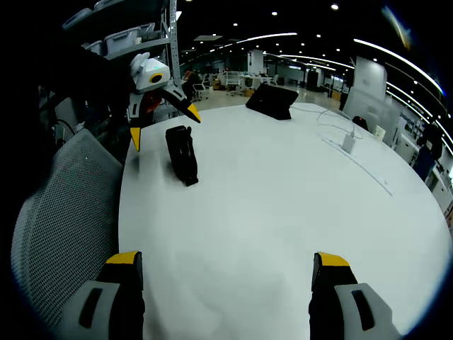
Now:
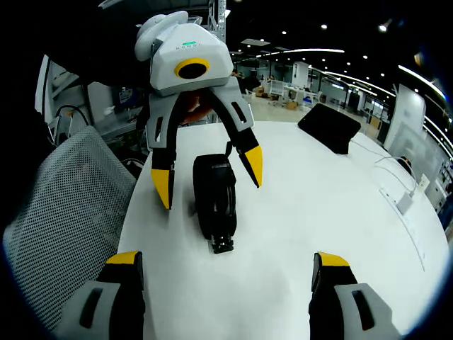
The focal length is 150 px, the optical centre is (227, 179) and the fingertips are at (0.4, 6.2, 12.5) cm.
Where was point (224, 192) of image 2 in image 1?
[185, 144]
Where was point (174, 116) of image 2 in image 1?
[142, 103]
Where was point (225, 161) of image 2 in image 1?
[183, 127]
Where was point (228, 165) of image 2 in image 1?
[185, 128]
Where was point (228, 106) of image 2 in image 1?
[172, 92]
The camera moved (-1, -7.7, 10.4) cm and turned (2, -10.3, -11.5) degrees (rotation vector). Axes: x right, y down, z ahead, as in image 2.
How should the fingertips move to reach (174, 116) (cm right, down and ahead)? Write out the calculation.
Same point in image 1: (142, 103)
Lens distortion: too large to triangulate
Depth ≈ 14.5 cm
Right of the camera ≈ -5.8 cm
Down from the camera ≈ -6.8 cm
Offset = (right, down, depth) − fingertips = (-5.8, -6.8, 14.5) − (0.4, 6.2, 12.5) = (-6.2, -13.0, 2.0) cm
Between the fingers? no
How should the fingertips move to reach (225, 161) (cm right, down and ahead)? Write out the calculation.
Same point in image 1: (183, 127)
Lens distortion: too large to triangulate
Depth ≈ 16.6 cm
Right of the camera = (x − centre x) × depth / focal length = (225 − 227) × 16.6 / 150 = -0.2 cm
Down from the camera = (y − centre y) × depth / focal length = (161 − 179) × 16.6 / 150 = -2.0 cm
Offset = (right, down, depth) − fingertips = (-0.2, -2.0, 16.6) − (0.4, 6.2, 12.5) = (-0.6, -8.2, 4.1) cm
Between the fingers? no
